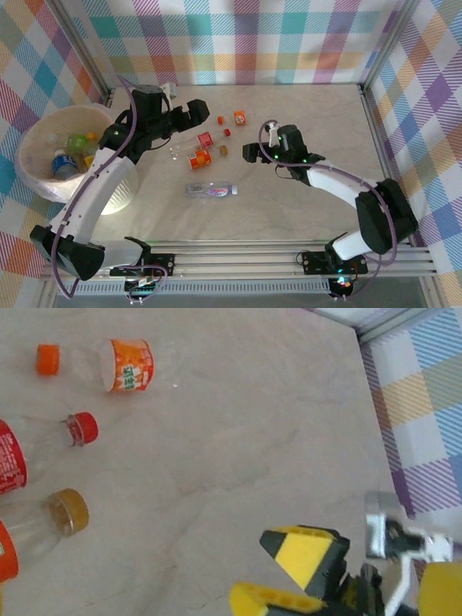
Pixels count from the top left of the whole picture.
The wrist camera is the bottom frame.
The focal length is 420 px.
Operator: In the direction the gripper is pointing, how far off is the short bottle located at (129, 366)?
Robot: About 346 millimeters
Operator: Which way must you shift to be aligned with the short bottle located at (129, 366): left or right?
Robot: Left
